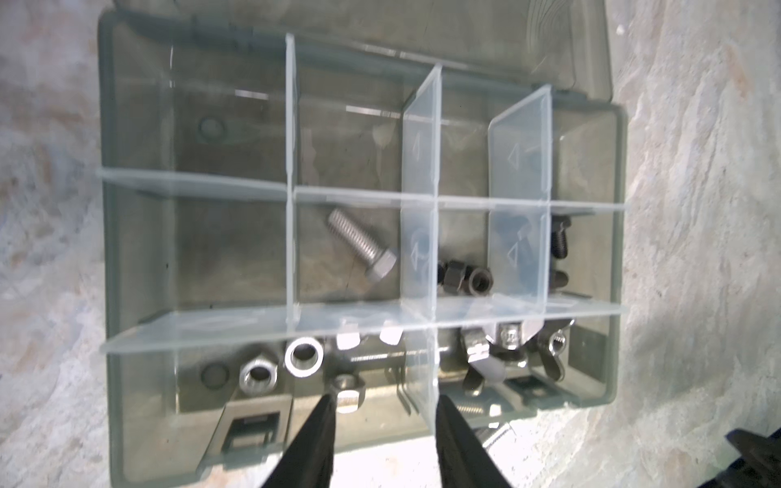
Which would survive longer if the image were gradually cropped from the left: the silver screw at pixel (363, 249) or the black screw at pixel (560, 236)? The black screw
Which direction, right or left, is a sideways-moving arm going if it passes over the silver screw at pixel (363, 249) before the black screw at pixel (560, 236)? Right
